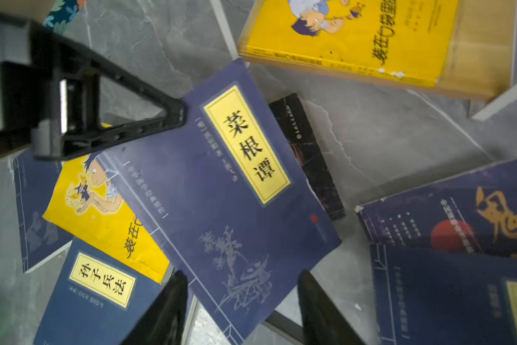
Distance of the yellow label from the gripper fingertips (cm)? Roughly 10 cm.
